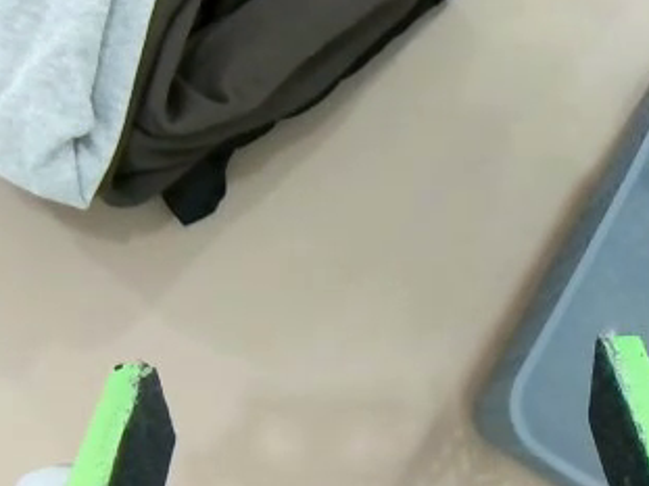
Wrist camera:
<question>What's nearer the camera in this picture, the spot at pixel (103, 109) or the spot at pixel (474, 293)?</question>
<answer>the spot at pixel (103, 109)</answer>
<question>Estimate how far from the lens the spot at pixel (326, 67) is.</question>
<answer>38.8cm</answer>
<question>depth of the spot at pixel (311, 426)</question>
<answer>41.5cm</answer>
<question>What's the distance from my viewpoint to the spot at pixel (1, 372)?</question>
<answer>41.7cm</answer>
<question>How far would I have to move to get from the spot at pixel (101, 372) to the spot at pixel (1, 372) in a straight line?</question>
<answer>6.3cm</answer>
<question>how far away is the spot at pixel (380, 330) from the camera in this shot</question>
<answer>42.9cm</answer>
